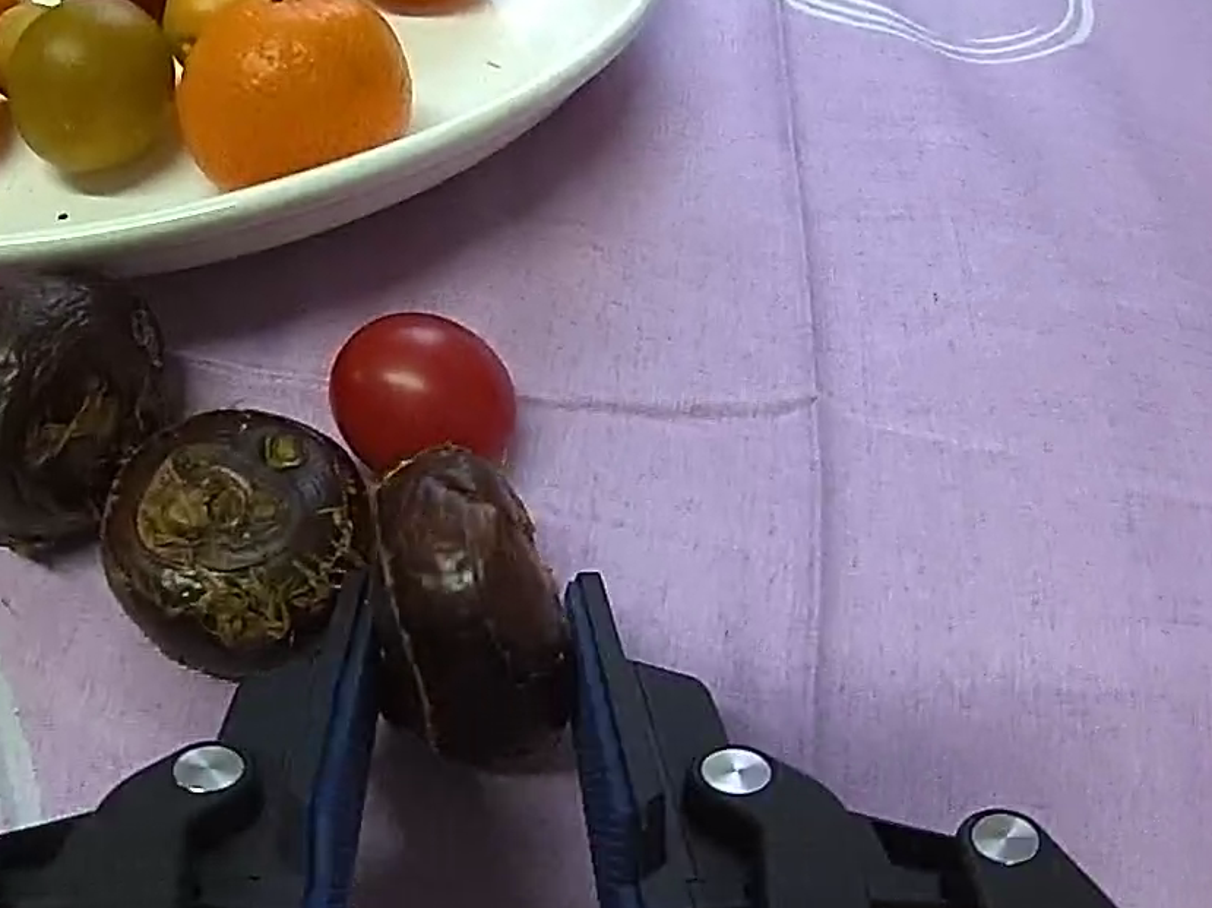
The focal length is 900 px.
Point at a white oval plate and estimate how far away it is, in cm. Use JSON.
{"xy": [506, 53], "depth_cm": 20.9}
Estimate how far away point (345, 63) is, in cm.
15.4
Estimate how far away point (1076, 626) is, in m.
0.125
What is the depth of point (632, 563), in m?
0.141
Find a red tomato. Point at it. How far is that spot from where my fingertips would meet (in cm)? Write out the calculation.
Where the fingertips would meet: pixel (482, 620), depth ≈ 12.9 cm
Red tomato: pixel (415, 383), depth ≈ 13.6 cm
Forward = object depth - fingertip depth = 13.6 - 12.9 = 0.7 cm
Right of the fingertips ≈ -1.0 cm
Down from the fingertips ≈ -3.5 cm
Total distance = sqrt(forward^2 + right^2 + down^2) = sqrt(0.7^2 + (-1.0)^2 + (-3.5)^2) = 3.7 cm
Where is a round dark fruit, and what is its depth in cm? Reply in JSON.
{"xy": [237, 522], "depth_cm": 12.5}
